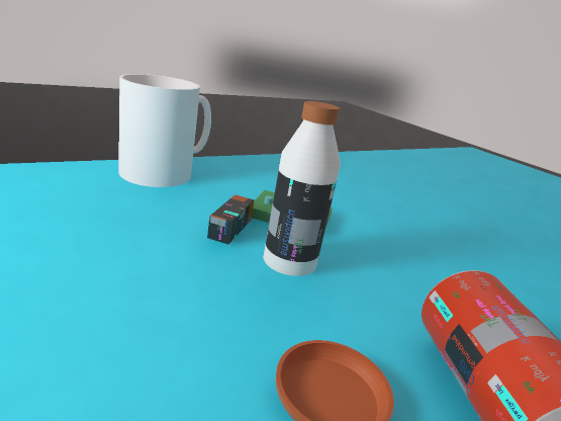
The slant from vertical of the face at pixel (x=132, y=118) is 1°.
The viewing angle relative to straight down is 66°.
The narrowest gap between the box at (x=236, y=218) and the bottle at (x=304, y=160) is 3.6 centimetres.
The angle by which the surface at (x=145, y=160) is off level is 89°.
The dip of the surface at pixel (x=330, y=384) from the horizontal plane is 0°.
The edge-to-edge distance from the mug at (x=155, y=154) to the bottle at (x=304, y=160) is 17.6 centimetres.
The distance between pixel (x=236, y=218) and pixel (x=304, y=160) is 10.9 centimetres.
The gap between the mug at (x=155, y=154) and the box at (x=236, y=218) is 10.0 centimetres.
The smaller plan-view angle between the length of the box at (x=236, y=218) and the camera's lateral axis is 74°.
